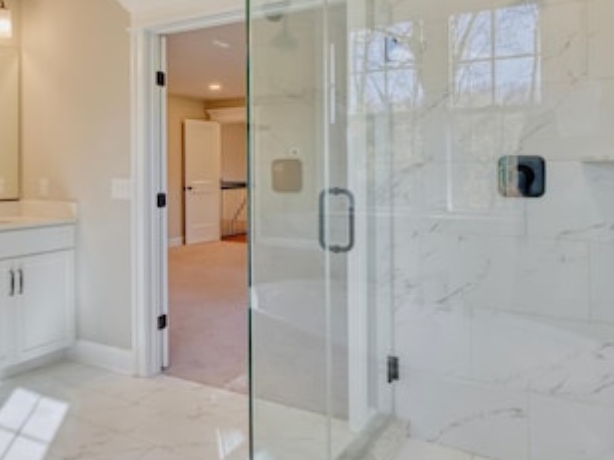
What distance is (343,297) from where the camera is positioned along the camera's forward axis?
101 inches

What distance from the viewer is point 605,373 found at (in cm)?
229

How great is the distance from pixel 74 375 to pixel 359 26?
2.54m

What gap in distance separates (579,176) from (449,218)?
494 mm

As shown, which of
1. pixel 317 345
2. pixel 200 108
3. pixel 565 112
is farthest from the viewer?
pixel 200 108

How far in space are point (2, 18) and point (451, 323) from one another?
3.26 m

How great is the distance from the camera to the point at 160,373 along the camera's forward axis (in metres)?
3.28

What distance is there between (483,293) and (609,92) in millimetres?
906

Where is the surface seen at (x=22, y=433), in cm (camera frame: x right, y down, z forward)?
(-133, 94, 244)

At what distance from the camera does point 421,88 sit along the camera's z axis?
240cm

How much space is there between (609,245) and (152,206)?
7.31ft

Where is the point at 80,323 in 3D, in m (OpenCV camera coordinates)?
(-1.48, 0.60, 3.40)

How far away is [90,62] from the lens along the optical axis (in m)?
3.17

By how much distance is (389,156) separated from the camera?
249 cm

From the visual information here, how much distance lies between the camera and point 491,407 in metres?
2.48

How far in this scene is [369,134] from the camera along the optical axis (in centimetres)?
250

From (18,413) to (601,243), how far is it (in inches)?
106

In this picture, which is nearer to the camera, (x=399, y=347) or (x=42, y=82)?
(x=399, y=347)

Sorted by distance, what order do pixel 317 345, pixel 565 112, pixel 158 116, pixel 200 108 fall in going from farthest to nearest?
pixel 200 108, pixel 158 116, pixel 317 345, pixel 565 112

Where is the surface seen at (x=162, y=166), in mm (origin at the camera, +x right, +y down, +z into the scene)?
(-901, -396, 3190)

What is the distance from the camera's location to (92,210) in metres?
3.30

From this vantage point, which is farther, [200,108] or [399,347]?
[200,108]
